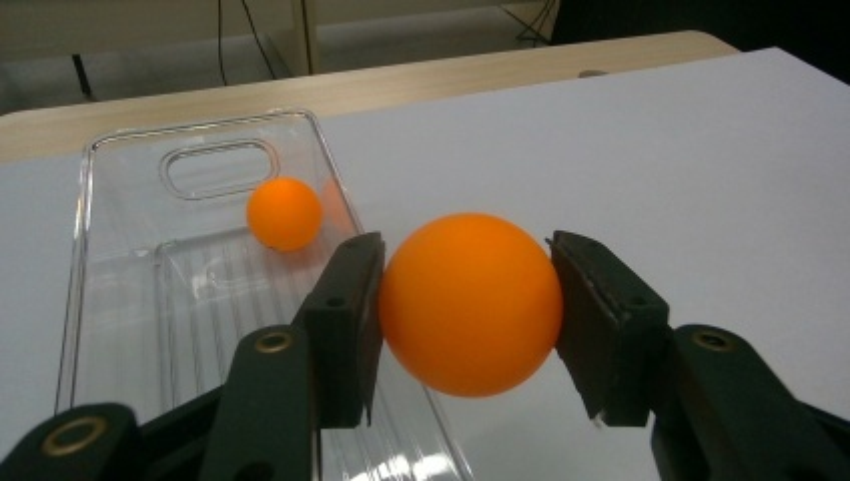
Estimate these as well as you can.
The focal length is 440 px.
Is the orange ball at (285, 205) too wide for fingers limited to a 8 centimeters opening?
No
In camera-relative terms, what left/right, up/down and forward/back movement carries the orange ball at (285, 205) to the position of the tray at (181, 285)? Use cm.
Left by 5.7 centimeters, down by 4.2 centimeters, forward by 0.5 centimeters
